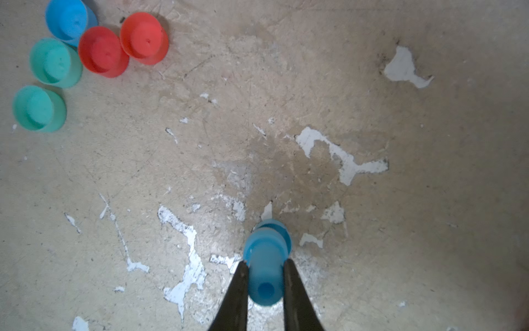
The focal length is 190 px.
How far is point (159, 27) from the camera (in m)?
0.116
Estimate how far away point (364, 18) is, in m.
0.118
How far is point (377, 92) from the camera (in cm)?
12.0
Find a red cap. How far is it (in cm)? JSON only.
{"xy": [103, 58], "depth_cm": 11.9}
